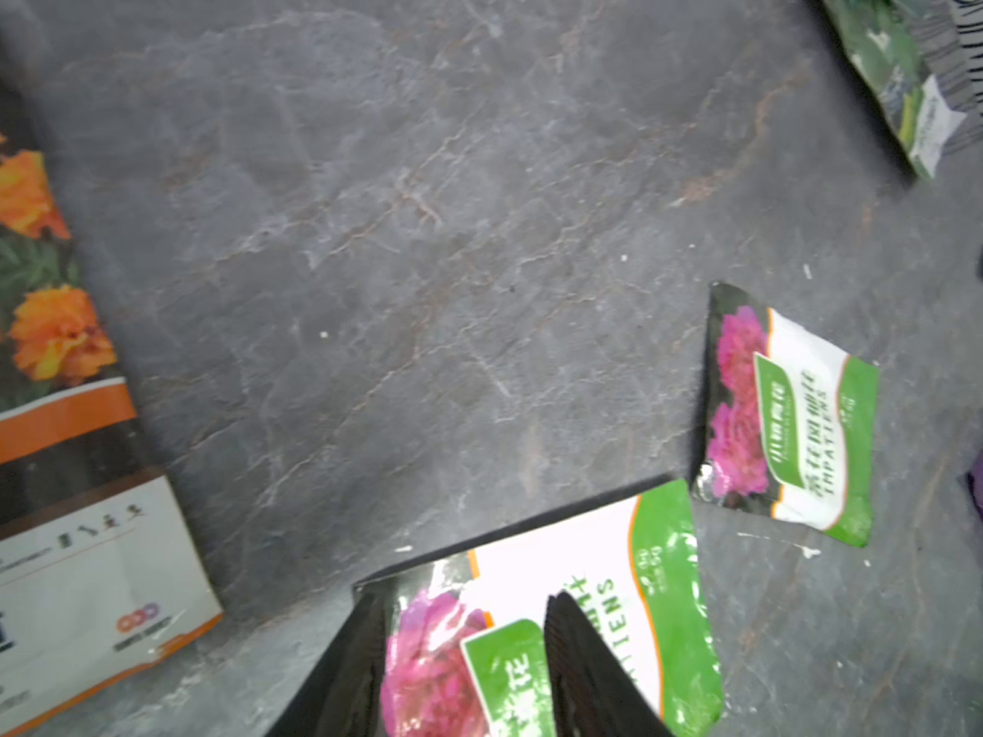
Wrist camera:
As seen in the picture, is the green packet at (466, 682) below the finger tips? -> Yes.
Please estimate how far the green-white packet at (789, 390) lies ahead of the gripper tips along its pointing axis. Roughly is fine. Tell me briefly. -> 131mm along the approach axis.
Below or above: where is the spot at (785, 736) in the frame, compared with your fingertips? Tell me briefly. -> The spot at (785, 736) appears below the fingertips in the frame.
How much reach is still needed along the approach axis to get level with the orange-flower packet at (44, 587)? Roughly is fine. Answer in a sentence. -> I'd say 5mm.
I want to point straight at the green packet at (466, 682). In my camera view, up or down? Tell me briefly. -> Looks like down.
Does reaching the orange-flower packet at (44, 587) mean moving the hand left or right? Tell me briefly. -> Left for the orange-flower packet at (44, 587).
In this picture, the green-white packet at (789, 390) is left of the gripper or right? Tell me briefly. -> Right!
